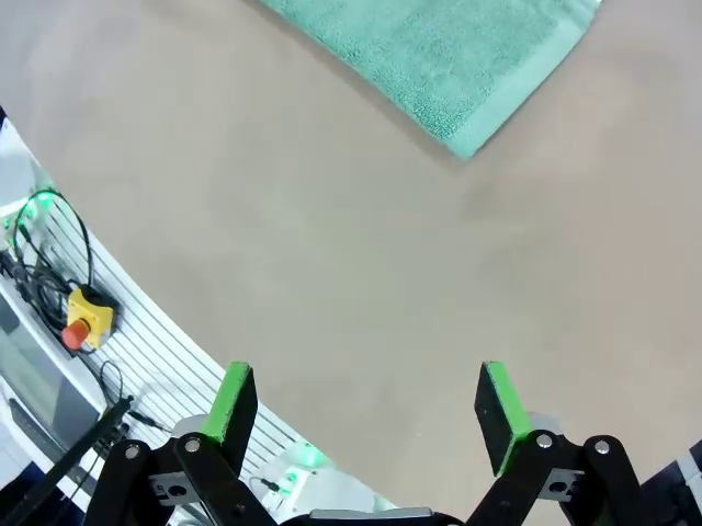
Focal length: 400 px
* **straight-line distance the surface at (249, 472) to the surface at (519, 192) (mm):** 657
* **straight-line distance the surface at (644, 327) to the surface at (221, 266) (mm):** 395
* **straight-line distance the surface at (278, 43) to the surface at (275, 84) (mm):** 36
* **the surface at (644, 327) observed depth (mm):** 288
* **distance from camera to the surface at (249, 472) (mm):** 658
